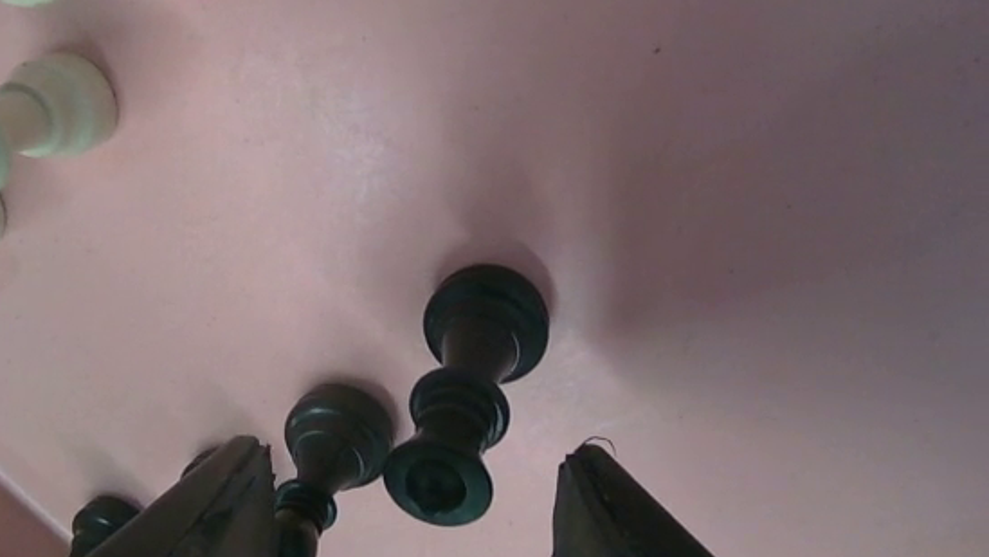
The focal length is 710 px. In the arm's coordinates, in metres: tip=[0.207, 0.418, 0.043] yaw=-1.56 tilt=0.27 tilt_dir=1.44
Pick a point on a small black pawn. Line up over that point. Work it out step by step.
Small black pawn: at (487, 319)
Spot straight below the gripper: (460, 378)
Error right in the image ≈ 0.005 m
Error up in the image ≈ 0.016 m
Image right, in the arm's axes = (cos(yaw), sin(yaw)) = (cos(-1.56), sin(-1.56)) = (0.011, -1.000)
Image up, in the arm's axes = (-sin(yaw), cos(yaw)) = (1.000, 0.011)
Move = error right × image right + error up × image up = 0.005 × (0.011, -1.000) + 0.016 × (1.000, 0.011) = (0.016, -0.005) m
New position = tip + move = (0.207, 0.418) + (0.016, -0.005) = (0.223, 0.413) m
Length of the move = √(0.016² + (-0.005)²) = 0.017 m
Lined up before the move (within 0.02 m)? 0.017 < 0.02, so yes
